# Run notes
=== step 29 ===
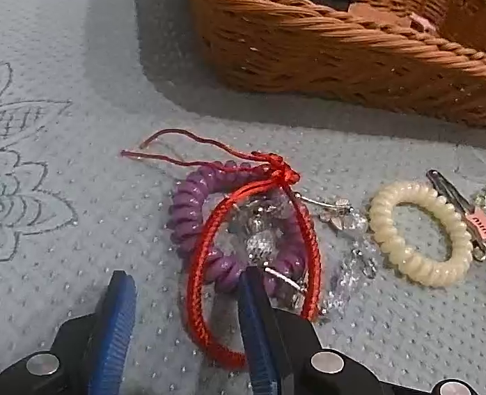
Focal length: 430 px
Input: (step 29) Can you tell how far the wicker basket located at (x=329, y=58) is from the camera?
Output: 7.4 inches
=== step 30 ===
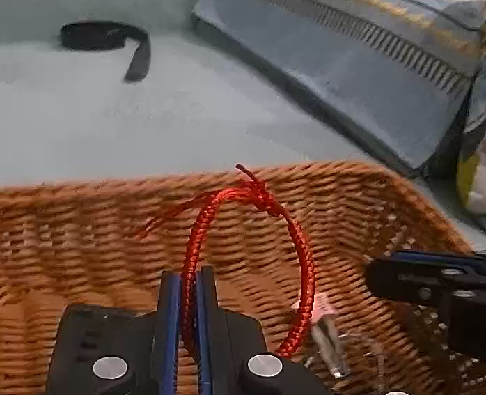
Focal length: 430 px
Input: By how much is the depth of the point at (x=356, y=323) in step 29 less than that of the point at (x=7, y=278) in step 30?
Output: 2.7 inches
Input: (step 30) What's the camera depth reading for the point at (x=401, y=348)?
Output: 9.0 inches
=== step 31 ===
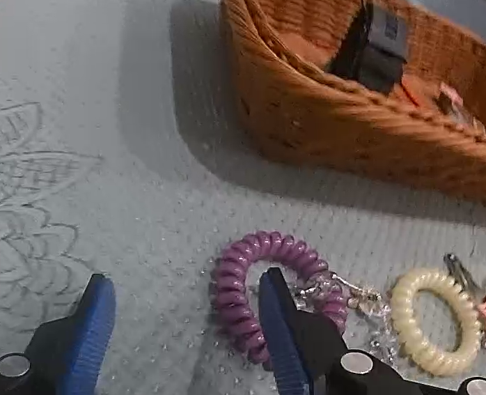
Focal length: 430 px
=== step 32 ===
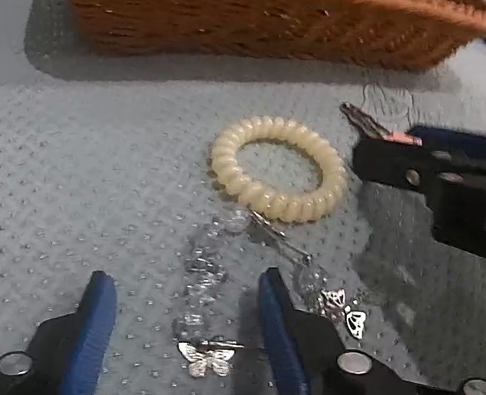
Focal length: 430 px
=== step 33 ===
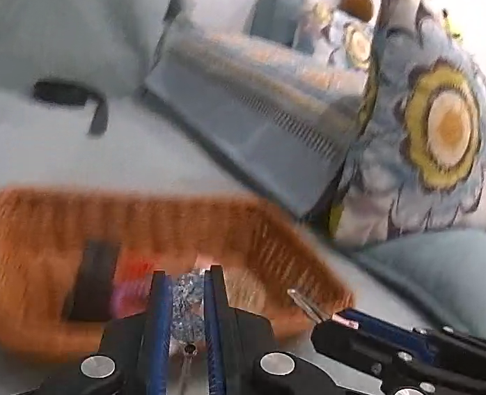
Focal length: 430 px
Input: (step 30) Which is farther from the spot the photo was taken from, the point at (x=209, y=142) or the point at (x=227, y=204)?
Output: the point at (x=209, y=142)
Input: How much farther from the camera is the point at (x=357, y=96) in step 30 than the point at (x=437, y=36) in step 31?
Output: 8.1 inches
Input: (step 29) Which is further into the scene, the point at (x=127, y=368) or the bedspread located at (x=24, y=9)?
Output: the bedspread located at (x=24, y=9)
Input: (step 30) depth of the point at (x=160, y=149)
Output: 16.7 inches
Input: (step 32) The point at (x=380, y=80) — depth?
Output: 10.0 inches
